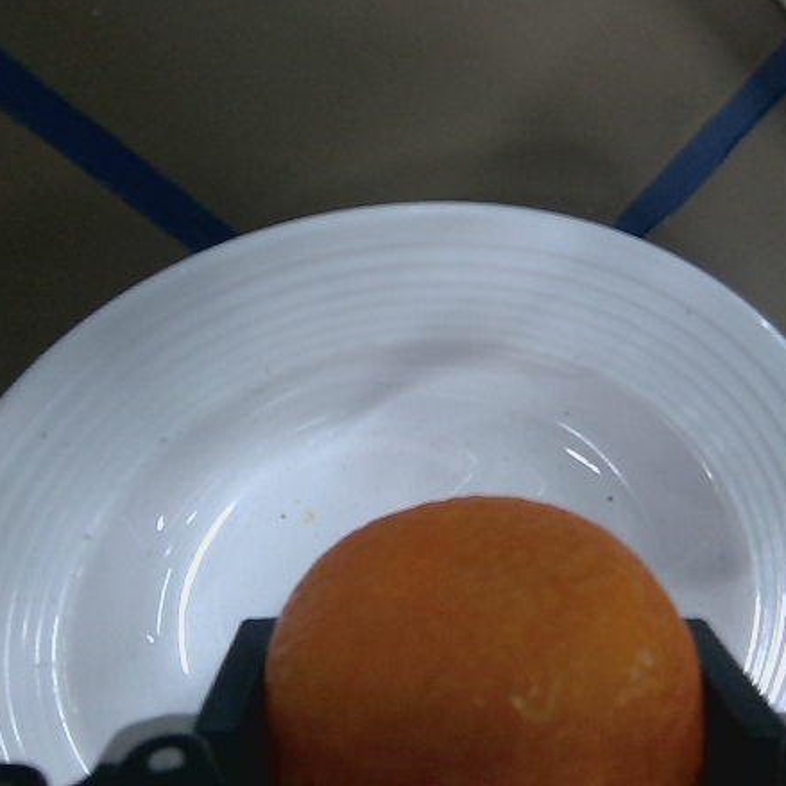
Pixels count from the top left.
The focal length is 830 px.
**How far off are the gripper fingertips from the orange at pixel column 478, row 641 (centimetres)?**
roughly 3.5 cm

